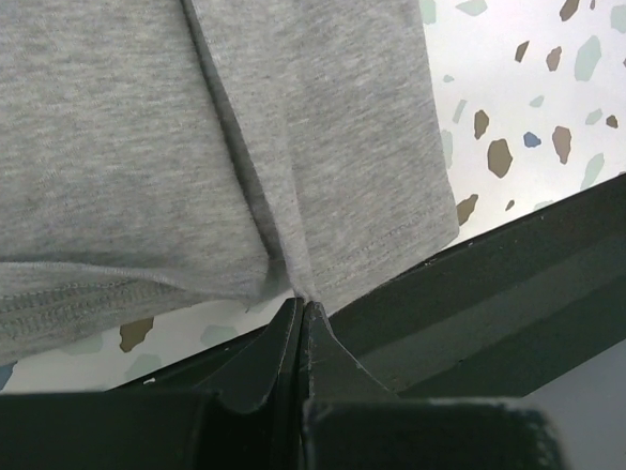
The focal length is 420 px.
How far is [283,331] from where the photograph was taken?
0.11m

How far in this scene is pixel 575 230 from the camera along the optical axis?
0.23 metres

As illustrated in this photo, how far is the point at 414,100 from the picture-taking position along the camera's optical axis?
16.5 cm

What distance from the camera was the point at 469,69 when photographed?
17.9 centimetres

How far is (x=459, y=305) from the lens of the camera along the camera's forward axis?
0.688ft

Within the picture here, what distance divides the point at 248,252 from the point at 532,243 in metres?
0.15

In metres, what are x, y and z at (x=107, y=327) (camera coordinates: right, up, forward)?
(-0.075, -0.034, 0.154)

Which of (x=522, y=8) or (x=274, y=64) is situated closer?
(x=274, y=64)

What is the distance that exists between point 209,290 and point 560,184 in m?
0.19

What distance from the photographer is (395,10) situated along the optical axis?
155 mm

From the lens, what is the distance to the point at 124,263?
0.484 ft

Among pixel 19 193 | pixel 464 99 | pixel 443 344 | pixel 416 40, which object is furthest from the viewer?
pixel 443 344

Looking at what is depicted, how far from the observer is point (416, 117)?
0.17 m

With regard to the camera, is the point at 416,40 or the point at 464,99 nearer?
the point at 416,40

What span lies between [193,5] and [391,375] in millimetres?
177

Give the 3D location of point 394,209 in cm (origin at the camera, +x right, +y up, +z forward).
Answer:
(3.4, 1.1, 17.2)

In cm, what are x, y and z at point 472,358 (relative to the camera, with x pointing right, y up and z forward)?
(8.6, -6.6, 22.0)

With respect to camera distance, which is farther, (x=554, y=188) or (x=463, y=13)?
(x=554, y=188)

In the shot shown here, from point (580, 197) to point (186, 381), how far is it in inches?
8.67

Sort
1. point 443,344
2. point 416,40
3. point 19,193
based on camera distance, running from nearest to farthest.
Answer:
point 19,193, point 416,40, point 443,344

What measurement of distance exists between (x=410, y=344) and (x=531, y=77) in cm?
13.9

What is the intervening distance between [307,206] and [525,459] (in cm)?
13.3

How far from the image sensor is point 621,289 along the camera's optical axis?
9.87 inches
